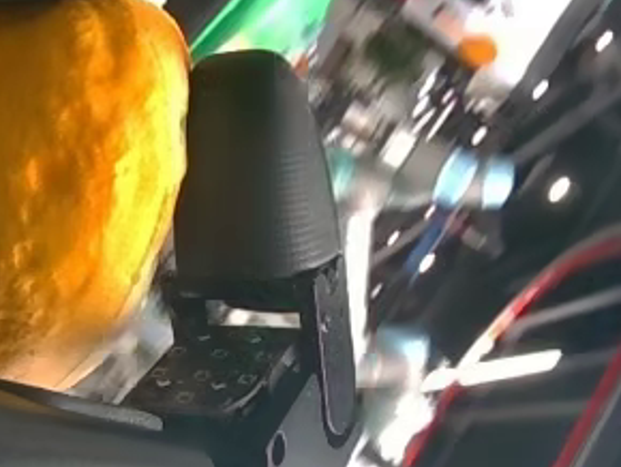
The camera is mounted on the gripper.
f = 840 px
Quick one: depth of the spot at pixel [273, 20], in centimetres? 112.2 cm, roughly.
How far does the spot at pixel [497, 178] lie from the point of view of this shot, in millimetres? About 1345 mm.
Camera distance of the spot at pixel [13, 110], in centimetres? 9.8 cm from the camera.
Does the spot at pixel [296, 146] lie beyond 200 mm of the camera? No.
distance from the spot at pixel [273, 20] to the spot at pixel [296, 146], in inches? Straight line: 41.0 in.
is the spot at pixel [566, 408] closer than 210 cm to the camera No.
